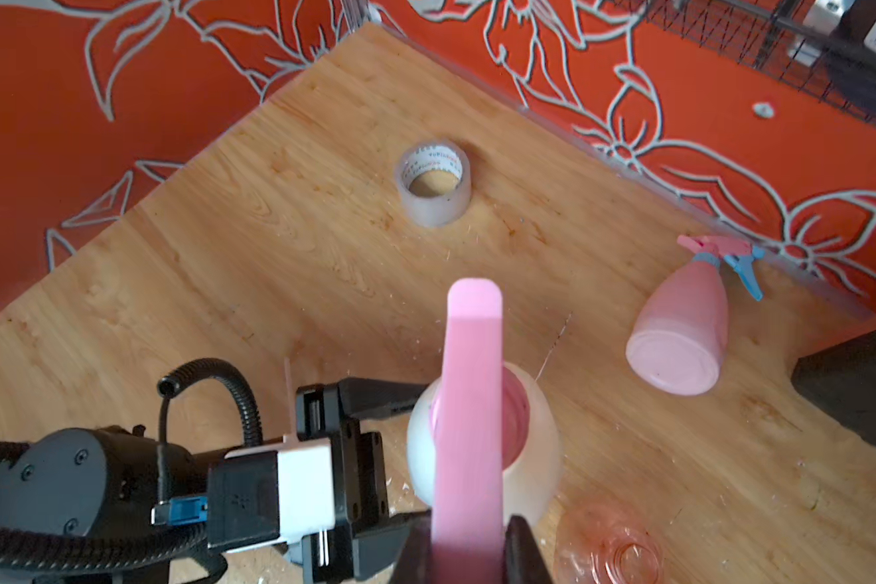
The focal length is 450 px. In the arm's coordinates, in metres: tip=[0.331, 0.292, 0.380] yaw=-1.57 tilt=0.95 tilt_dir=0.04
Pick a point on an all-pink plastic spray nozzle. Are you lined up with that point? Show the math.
All-pink plastic spray nozzle: pixel (472, 382)
Going straight down, the gripper lands at: (491, 541)
Offset right in the picture ≈ 0.000 m
Offset up in the picture ≈ 0.029 m
Picture right, in the arm's axes = (cos(yaw), sin(yaw)) = (cos(-1.57), sin(-1.57)) = (0.001, -1.000)
Picture up, in the arm's axes = (-sin(yaw), cos(yaw)) = (1.000, 0.001)
Move = offset right × picture right + offset up × picture up = 0.000 × (0.001, -1.000) + 0.029 × (1.000, 0.001) = (0.029, 0.000) m
Goal = tip + move = (0.331, 0.292) + (0.029, 0.000) = (0.360, 0.292) m
Length of the move = √(0.029² + 0.000²) = 0.029 m
Lined up (within 0.02 m)? 0.029 ≥ 0.02, so no
